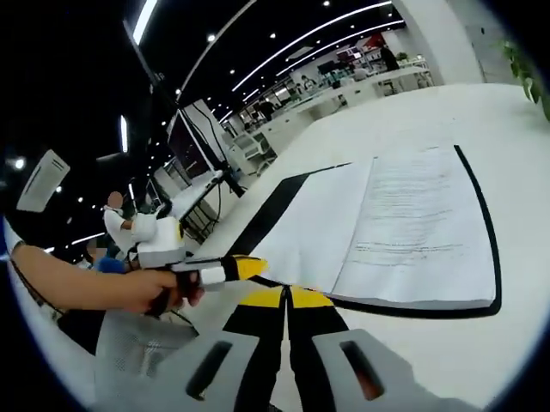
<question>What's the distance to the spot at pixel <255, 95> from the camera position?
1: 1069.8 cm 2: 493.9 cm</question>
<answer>2</answer>
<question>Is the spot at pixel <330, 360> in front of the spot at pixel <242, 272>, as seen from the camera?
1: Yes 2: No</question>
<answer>1</answer>
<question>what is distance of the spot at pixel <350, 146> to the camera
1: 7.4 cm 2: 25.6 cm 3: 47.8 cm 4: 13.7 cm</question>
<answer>3</answer>
